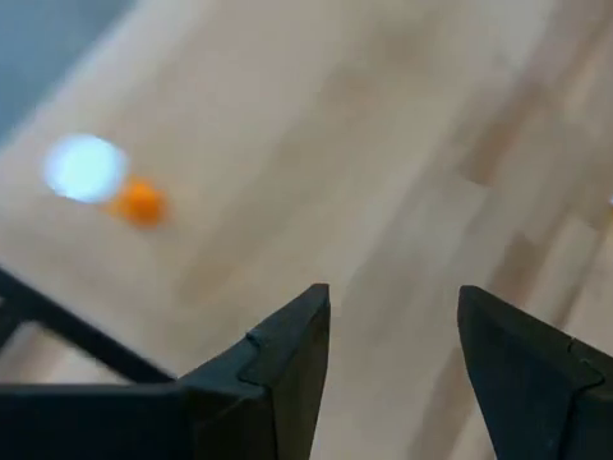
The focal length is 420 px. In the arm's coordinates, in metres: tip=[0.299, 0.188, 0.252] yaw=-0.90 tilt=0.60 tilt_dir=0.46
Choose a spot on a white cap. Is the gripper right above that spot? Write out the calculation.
White cap: at (84, 176)
Where the gripper would land: (336, 325)
Error right in the picture ≈ -0.121 m
Error up in the picture ≈ 0.058 m
Picture right, in the arm's axes = (cos(yaw), sin(yaw)) = (cos(-0.90), sin(-0.90)) = (0.622, -0.783)
Picture up, in the arm's axes = (-sin(yaw), cos(yaw)) = (0.783, 0.622)
Move = error right × picture right + error up × picture up = -0.121 × (0.622, -0.783) + 0.058 × (0.783, 0.622) = (-0.030, 0.131) m
Goal = tip + move = (0.299, 0.188) + (-0.030, 0.131) = (0.269, 0.319) m
Distance to move = √((-0.030)² + 0.131²) = 0.134 m
Lined up (within 0.02 m)? 0.134 ≥ 0.02, so no
